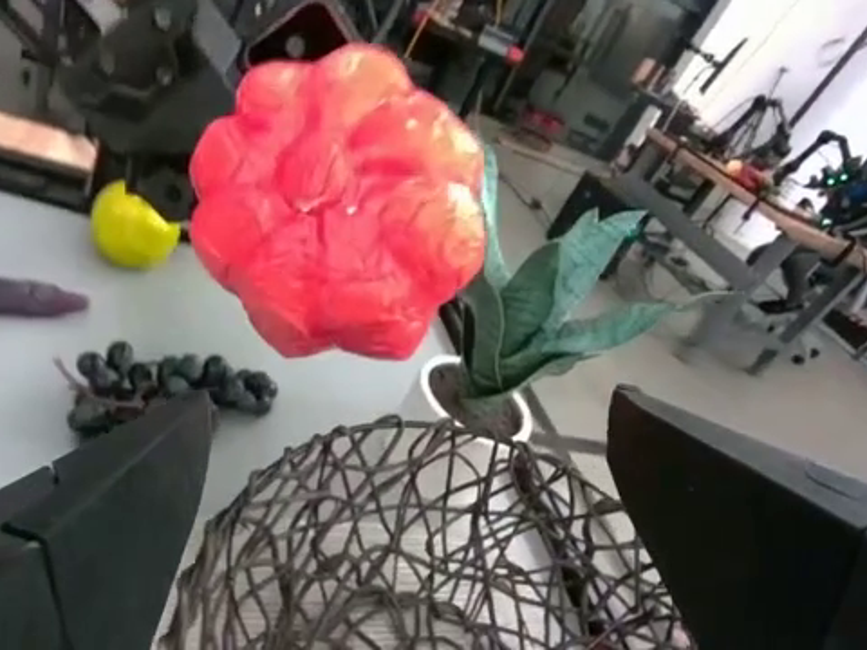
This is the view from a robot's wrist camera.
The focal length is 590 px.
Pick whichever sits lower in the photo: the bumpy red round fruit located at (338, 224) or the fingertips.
the fingertips
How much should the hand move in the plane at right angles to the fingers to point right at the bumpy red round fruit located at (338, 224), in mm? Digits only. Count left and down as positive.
(16, -30)
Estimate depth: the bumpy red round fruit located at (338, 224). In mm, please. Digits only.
130
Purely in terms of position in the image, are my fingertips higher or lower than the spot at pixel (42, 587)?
higher
